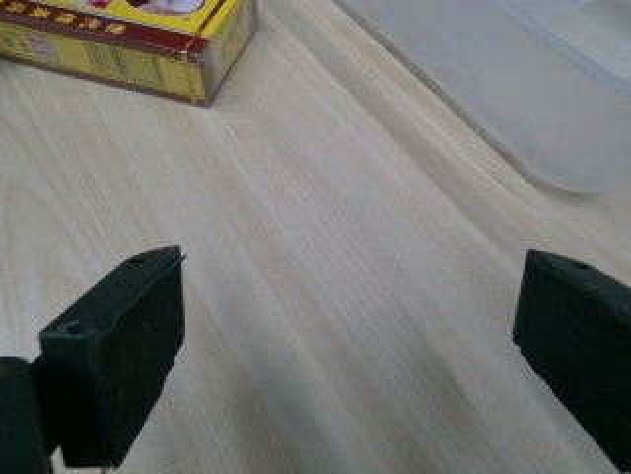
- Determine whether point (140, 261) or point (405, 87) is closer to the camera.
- Point (140, 261).
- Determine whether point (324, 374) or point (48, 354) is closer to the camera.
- Point (48, 354).
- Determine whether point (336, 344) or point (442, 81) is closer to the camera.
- Point (336, 344).
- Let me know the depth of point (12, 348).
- 122 mm.
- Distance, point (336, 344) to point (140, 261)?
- 64 mm.
